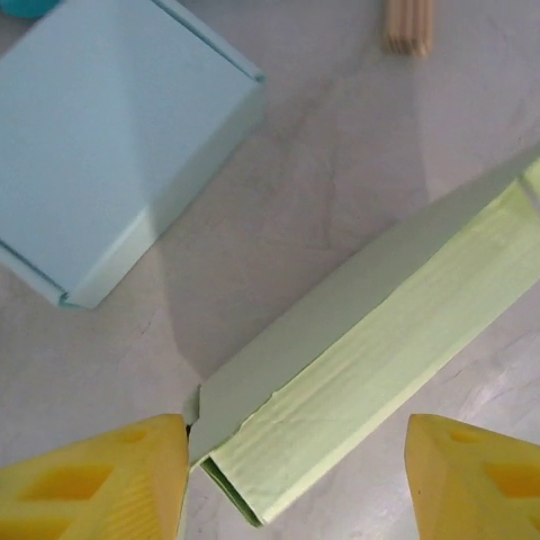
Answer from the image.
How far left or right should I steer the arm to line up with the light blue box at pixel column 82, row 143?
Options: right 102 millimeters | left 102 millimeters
left 102 millimeters
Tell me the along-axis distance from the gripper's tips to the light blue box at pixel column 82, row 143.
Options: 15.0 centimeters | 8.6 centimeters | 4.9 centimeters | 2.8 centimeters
15.0 centimeters
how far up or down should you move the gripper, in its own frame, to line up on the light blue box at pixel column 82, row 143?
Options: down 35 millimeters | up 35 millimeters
up 35 millimeters
